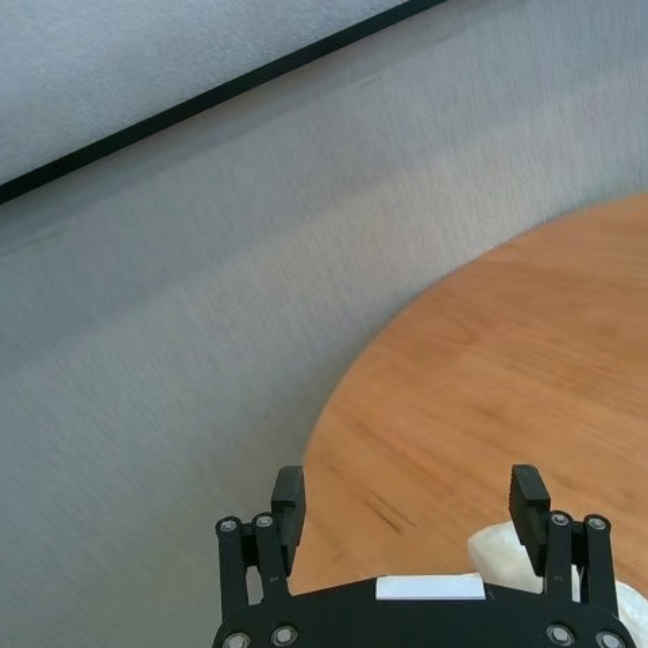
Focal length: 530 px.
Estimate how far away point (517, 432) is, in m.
0.347
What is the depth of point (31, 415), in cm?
46.8
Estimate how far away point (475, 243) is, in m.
0.566
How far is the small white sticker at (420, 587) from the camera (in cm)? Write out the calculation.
True size: about 2.2 cm
Edge pixels: (375, 587), (483, 587)
Apparent size = 483 - 375 = 108 px
Depth = focal length * true size / apparent size = 530 * 2.2 / 108 = 10.8 cm
